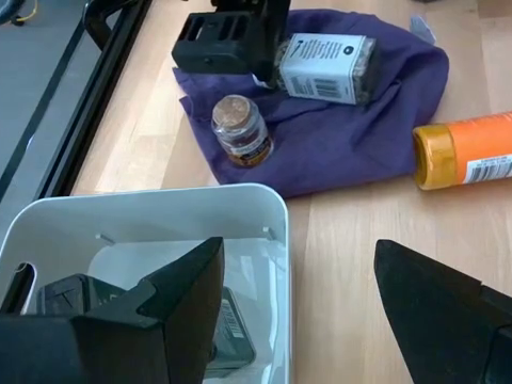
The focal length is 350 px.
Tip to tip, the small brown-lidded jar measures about 62 mm.
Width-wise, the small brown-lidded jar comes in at 43 mm.
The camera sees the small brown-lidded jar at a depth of 266 mm.
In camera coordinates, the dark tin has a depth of 223 mm.
